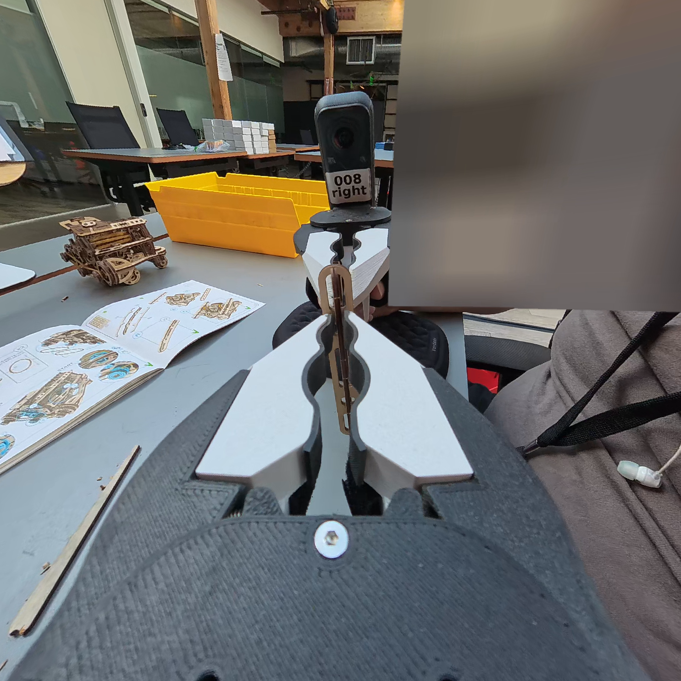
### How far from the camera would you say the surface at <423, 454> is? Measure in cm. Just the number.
6.8

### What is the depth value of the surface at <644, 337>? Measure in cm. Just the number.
20.5

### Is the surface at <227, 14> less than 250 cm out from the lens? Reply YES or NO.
NO

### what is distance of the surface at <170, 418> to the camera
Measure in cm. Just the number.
22.8

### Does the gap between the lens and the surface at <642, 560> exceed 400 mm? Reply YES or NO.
NO

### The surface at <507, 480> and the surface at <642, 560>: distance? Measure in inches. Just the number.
9.0

